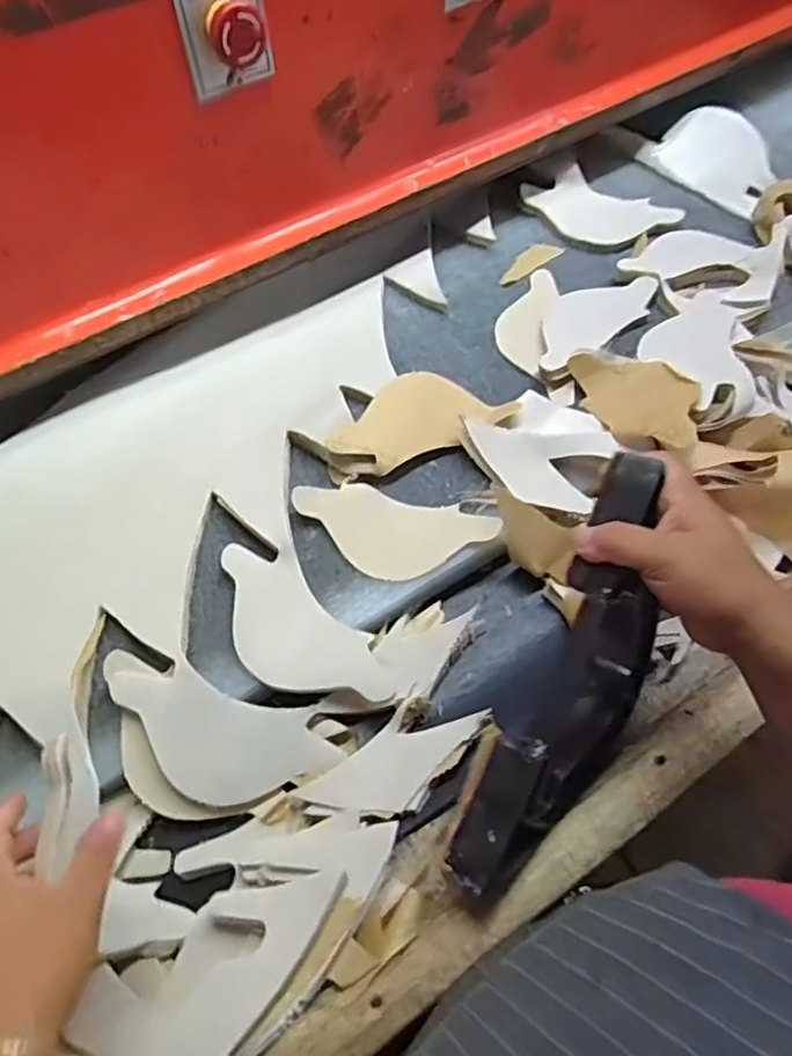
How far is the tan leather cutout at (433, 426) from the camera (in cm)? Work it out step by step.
Edges: (338, 472), (515, 401)
Physical size ≈ 16.2 cm
Size in pixels = √((515 - 338)² + (472 - 401)²) = 191 px
Focal length ≈ 700 px
Depth = focal length × physical size / size in pixels = 700 × 16.2 / 191 = 59.4 cm
